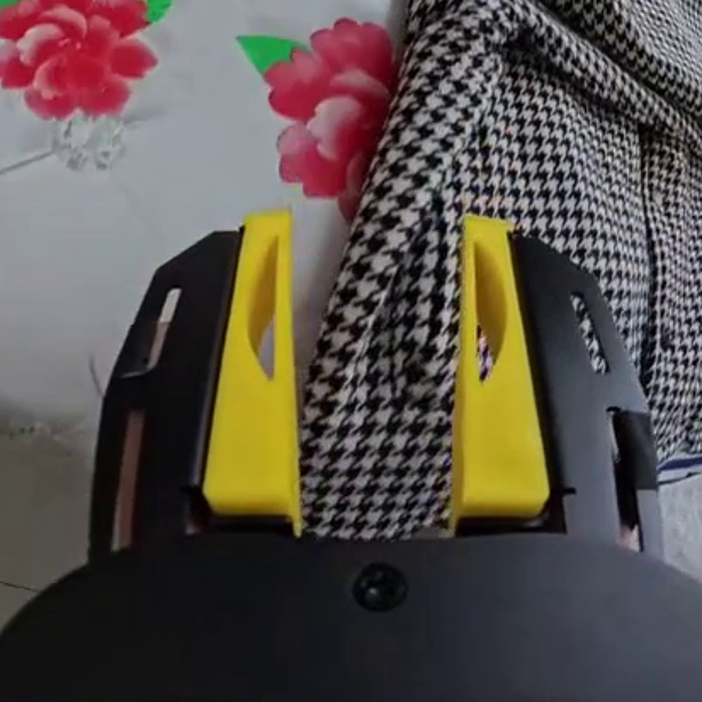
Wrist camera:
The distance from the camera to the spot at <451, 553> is 5.8 cm.
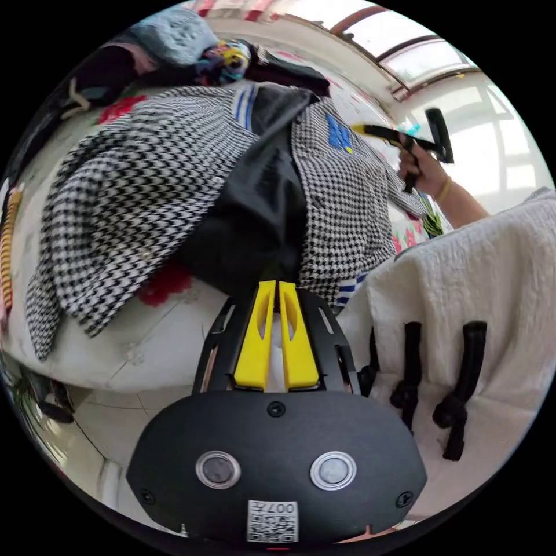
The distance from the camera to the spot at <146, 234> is 11.4 cm.
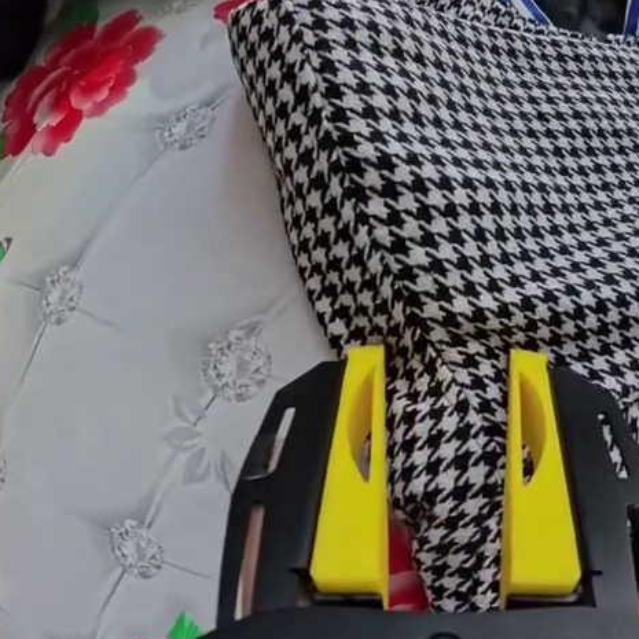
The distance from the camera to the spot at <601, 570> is 4.6 cm.
